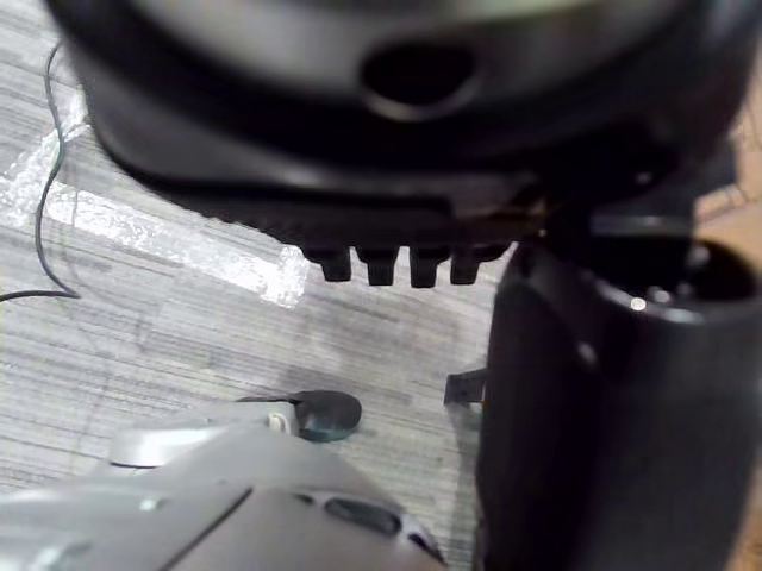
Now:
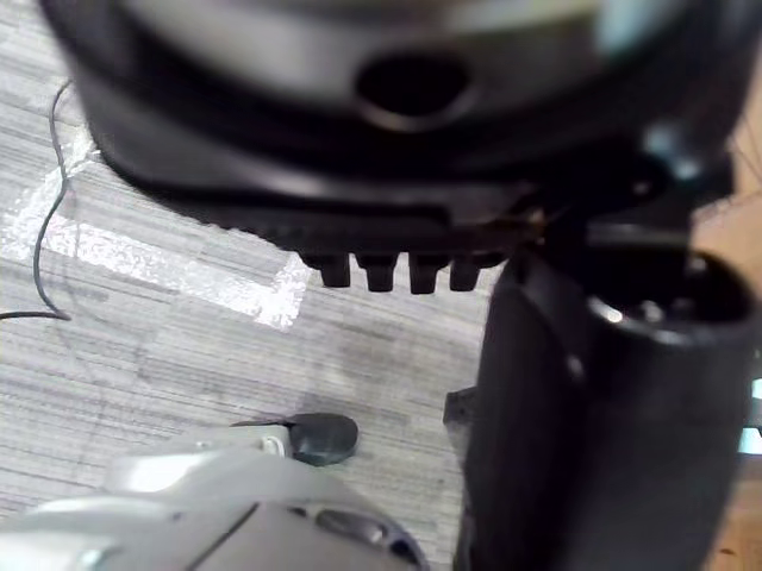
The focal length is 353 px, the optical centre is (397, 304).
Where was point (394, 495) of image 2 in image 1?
[394, 470]
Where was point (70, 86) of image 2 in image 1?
[65, 45]
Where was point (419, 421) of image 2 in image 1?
[421, 401]
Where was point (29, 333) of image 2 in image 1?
[29, 303]
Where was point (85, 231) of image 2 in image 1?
[84, 199]
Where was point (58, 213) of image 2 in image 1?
[57, 179]
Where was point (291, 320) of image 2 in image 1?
[296, 298]
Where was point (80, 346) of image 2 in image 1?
[82, 317]
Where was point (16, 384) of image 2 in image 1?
[17, 355]
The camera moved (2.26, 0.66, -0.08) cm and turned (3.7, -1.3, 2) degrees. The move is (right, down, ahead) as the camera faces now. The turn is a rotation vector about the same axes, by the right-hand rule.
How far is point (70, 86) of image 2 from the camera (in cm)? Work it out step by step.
Same point in image 1: (65, 45)
Lens distortion: too large to triangulate
Depth ≈ 58.2 cm
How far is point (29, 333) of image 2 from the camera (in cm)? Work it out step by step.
Same point in image 1: (29, 303)
Lens distortion: small
With the camera's turn undone = (29, 303) rotated by (-3.7, 1.3, -2) degrees = (45, 338)
Parallax in x = 45 − 29 = 16 px
Pixels from centre = 45 − 397 = -352 px
Depth = (focal length × move right − pixels from centre × move ahead) / parallax = (353 × 2.26 − (-352) × (-0.08)) / 16 = (797.78 − 28.16) / 16 = 769.62 / 16 = 48.1 cm
